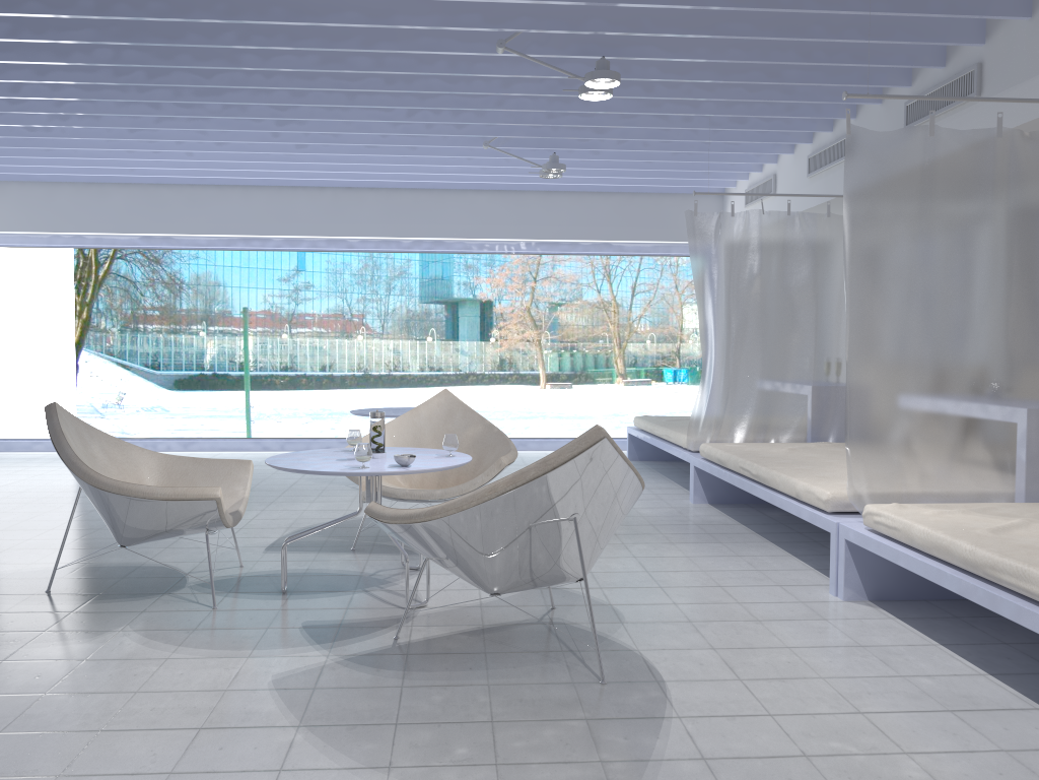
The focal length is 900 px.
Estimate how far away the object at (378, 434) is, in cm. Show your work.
Opposite edges: (377, 409), (377, 453)
Actual size: about 18.0 cm
Size in the image = 453 - 409 = 44 px
Depth = focal length * actual size / size in the image = 900 * 18.0 / 44 = 368.2 cm
